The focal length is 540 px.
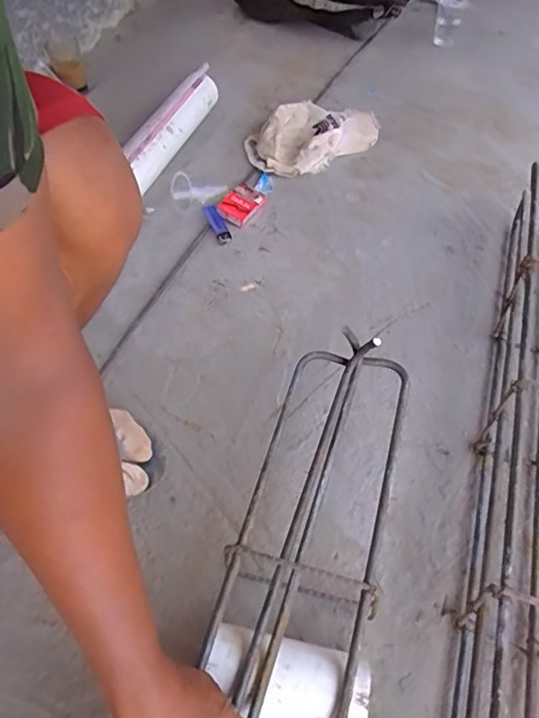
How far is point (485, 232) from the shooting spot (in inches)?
39.53

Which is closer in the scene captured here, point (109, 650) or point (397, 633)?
point (109, 650)

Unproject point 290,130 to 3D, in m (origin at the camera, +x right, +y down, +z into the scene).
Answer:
(0.047, -0.511, 1.207)

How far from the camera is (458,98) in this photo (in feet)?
4.45

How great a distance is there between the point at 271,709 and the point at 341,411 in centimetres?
29.7

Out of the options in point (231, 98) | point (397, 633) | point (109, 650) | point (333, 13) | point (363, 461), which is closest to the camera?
point (109, 650)

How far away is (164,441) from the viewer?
2.360ft

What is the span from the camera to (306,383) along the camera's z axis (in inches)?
30.47

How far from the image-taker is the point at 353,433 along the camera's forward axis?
71.8 centimetres

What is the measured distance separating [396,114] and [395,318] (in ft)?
2.45

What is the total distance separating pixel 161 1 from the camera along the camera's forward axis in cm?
169.8

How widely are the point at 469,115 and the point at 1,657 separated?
137.9 centimetres

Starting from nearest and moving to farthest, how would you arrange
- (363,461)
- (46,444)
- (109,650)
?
(46,444), (109,650), (363,461)

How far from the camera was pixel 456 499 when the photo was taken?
0.67 meters

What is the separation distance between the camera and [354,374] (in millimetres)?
643

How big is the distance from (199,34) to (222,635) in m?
1.74

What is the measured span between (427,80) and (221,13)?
0.73 m

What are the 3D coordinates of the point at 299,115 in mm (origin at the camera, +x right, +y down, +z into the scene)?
(69, -553, 1226)

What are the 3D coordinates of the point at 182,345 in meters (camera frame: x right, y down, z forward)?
(-0.134, -0.021, 0.830)

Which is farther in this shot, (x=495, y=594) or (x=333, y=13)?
(x=333, y=13)

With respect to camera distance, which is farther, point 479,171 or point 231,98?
point 231,98

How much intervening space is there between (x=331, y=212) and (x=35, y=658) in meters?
0.86

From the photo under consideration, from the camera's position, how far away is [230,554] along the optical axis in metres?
0.53
